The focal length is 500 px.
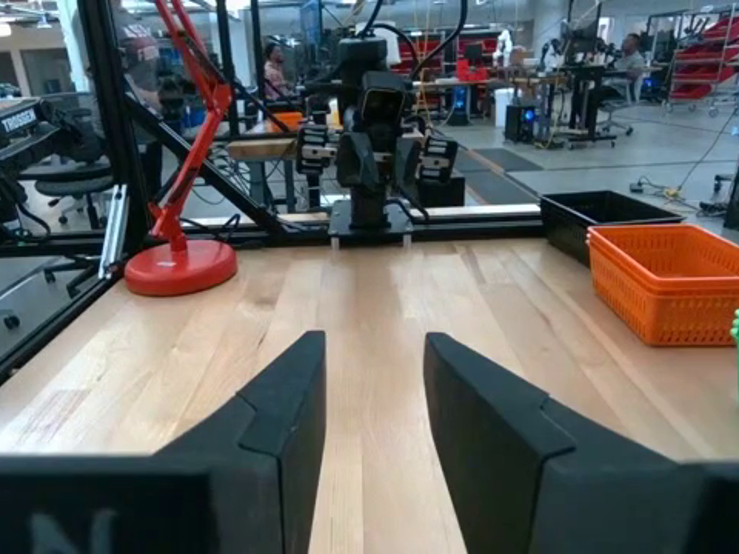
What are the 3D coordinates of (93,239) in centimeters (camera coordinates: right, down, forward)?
(-43.0, -5.9, 74.2)

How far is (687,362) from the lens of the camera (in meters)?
0.433

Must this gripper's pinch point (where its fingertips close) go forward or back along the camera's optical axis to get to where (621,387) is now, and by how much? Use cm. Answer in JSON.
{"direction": "forward", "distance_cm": 29.3}

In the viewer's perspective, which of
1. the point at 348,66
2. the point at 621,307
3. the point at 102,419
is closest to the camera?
the point at 102,419

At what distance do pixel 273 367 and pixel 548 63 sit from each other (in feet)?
18.808

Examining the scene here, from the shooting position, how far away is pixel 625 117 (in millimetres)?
5554

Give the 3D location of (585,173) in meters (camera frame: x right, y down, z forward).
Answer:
(1.739, -0.841, 4.154)

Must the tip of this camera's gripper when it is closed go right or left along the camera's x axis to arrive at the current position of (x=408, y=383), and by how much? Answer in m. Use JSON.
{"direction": "right", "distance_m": 0.029}

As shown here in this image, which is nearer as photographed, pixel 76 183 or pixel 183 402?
pixel 183 402

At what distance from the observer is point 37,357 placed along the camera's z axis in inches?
18.25

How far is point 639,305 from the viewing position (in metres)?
0.469

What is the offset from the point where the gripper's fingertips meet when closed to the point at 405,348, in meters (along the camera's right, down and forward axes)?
(0.030, 0.047, 0.355)

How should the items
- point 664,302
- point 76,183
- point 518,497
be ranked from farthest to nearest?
1. point 76,183
2. point 664,302
3. point 518,497

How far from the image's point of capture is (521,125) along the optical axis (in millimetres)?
5359

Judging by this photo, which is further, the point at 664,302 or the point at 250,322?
the point at 250,322

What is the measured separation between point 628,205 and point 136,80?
27.52 inches

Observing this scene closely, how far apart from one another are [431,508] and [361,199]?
0.500 meters

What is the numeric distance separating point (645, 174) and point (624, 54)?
179.3cm

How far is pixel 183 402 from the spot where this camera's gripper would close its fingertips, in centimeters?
33.4

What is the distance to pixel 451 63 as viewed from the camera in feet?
17.706

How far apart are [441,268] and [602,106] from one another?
5.549 m

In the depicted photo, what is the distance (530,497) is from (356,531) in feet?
0.808

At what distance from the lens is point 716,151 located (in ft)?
14.528

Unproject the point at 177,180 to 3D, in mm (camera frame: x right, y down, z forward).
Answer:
(-253, -127, 638)

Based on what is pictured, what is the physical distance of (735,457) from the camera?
0.331 meters

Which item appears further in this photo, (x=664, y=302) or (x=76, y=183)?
(x=76, y=183)

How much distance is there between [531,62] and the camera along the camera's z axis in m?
5.149
